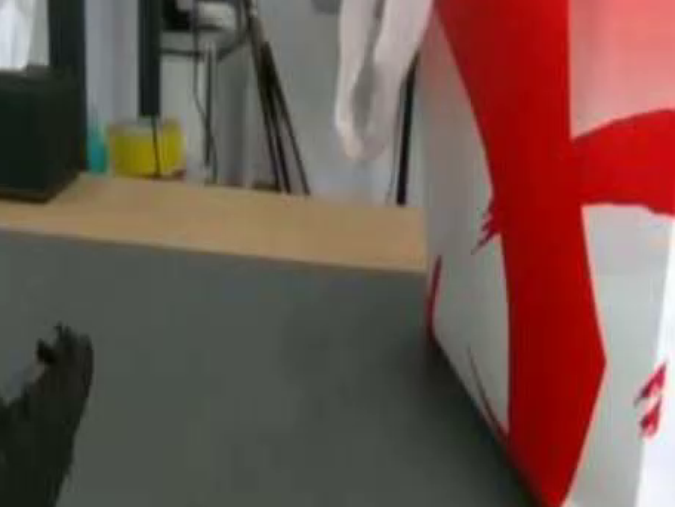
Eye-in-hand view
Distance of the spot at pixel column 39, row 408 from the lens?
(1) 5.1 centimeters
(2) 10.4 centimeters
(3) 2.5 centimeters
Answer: 2
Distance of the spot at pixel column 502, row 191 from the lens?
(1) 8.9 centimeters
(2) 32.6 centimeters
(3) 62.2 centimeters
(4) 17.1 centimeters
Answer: 2
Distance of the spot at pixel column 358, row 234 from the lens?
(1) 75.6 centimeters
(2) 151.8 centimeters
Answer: 1
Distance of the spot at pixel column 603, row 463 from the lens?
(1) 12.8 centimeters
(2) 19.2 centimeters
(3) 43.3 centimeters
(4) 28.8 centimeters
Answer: 4
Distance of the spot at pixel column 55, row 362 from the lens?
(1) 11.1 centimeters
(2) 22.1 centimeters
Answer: 1
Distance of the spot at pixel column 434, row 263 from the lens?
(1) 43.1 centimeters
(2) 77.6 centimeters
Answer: 1
